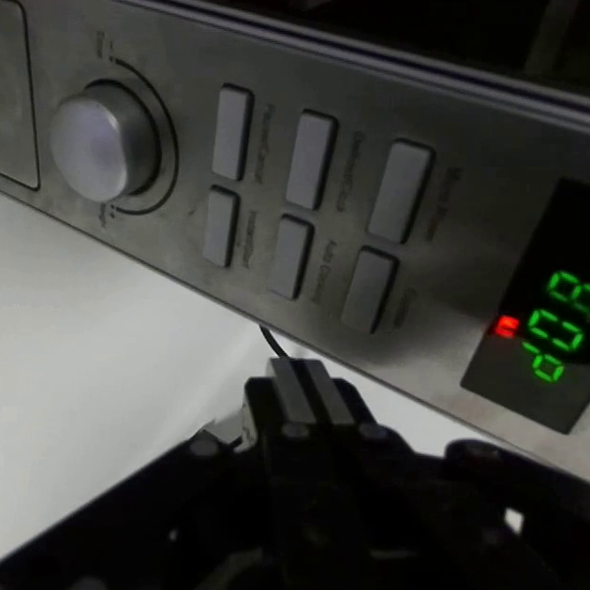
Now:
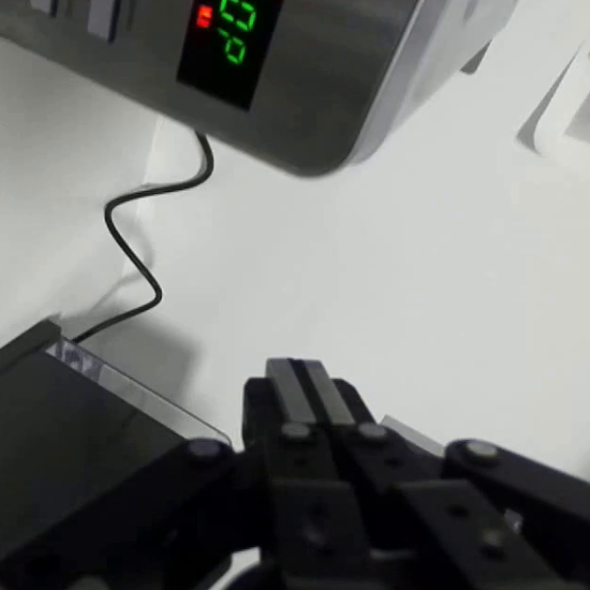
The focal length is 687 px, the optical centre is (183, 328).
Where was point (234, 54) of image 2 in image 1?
[546, 372]
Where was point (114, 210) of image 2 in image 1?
hidden
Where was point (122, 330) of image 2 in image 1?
hidden
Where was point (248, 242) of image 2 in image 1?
hidden
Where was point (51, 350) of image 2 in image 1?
hidden
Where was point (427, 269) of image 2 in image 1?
out of view
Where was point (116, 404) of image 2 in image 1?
hidden
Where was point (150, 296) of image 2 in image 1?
hidden
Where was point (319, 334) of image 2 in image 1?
hidden
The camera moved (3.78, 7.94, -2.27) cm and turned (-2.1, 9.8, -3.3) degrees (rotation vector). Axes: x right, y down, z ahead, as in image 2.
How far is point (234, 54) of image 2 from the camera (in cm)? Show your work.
In image 1: (546, 372)
Lens distortion: small
Without the rotation = (546, 372) rotated by (2.1, -9.8, 3.3) degrees = (404, 361)
Shift in y = 361 - 54 = 307 px
Pixels from centre = 361 - 328 = 33 px
Depth = (focal length * move down - pixels from centre * move ahead) / shift = (687 * 7.94 - 33 * (-2.27)) / 307 = (5454.78 - (-74.91)) / 307 = 5529.69 / 307 = 18.0 cm
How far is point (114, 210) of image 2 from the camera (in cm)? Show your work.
In image 1: hidden, so can't triangulate
Estimated depth ≈ 69.4 cm
